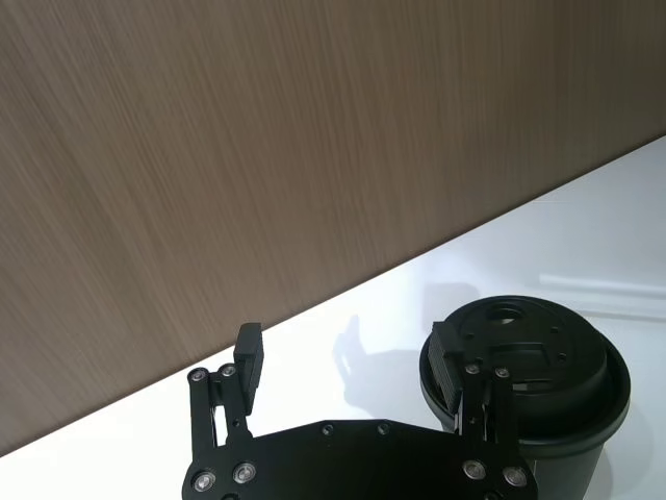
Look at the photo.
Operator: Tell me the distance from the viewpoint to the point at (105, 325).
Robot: 35.4 cm or so.
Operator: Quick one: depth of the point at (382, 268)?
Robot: The depth is 46.7 cm.
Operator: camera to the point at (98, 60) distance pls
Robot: Around 28.7 cm.
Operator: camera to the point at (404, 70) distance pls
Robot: Estimated at 39.1 cm.
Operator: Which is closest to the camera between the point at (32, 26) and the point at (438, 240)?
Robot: The nearer one is the point at (32, 26).
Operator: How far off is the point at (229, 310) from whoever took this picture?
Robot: It's roughly 40.1 cm from the lens.
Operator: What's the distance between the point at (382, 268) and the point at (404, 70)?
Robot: It comes to 20.7 cm.
